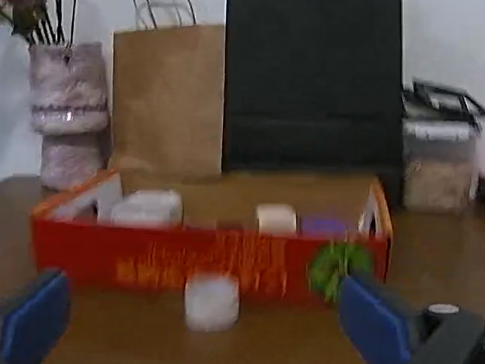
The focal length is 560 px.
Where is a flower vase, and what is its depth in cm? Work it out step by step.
Position in the image: (69, 94)
Opposite edges: (32, 117), (108, 114)
Span in the image = √((108 - 32)² + (117 - 114)²) = 76 px
Physical span ≈ 12.6 cm
Depth = focal length × physical span / span in the image = 560 × 12.6 / 76 = 92.8 cm
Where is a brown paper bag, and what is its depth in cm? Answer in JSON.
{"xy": [166, 70], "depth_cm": 87.7}
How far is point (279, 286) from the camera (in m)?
0.464
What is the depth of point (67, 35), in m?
0.976
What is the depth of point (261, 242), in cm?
46.1
